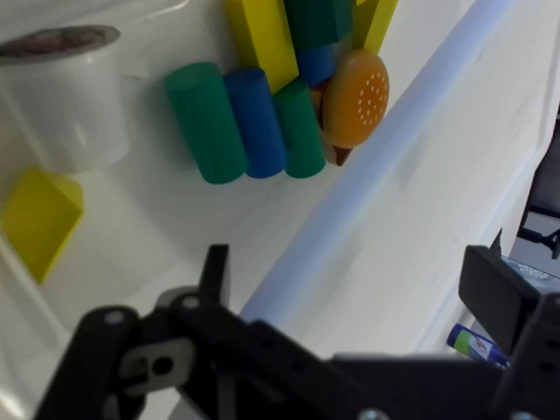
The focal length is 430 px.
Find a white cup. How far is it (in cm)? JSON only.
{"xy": [57, 85], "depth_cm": 14.6}
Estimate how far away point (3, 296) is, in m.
0.202
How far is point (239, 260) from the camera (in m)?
0.312
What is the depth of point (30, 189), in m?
0.175
